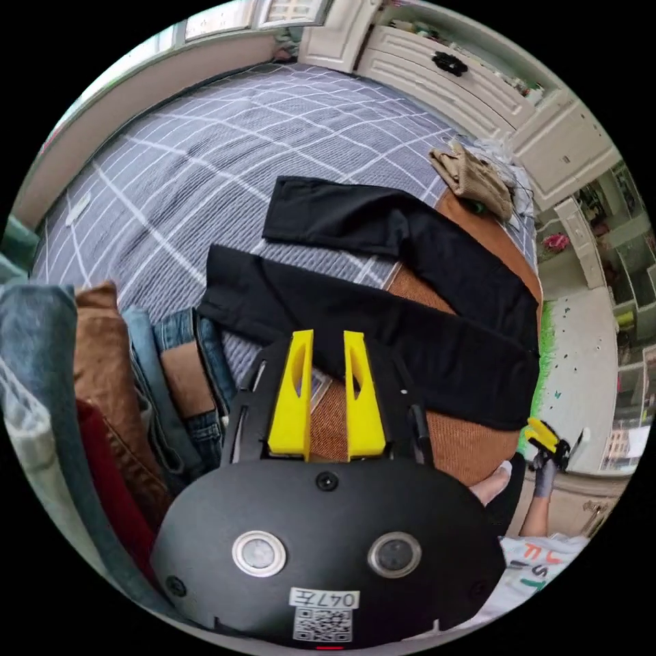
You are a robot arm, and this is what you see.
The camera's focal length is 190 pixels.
The z-distance from the camera to point (486, 299) is 79.7 centimetres.
Checking point (216, 422) against point (229, 273), the one with less depth is point (216, 422).
The distance from the camera to point (270, 264) comes out to 57.6 centimetres.
The distance between the lens and point (363, 193) is 69.1 centimetres.
From the viewpoint of this photo, point (271, 275) is 57.1 centimetres away.
In camera coordinates, point (182, 313) has a depth of 45.3 centimetres.
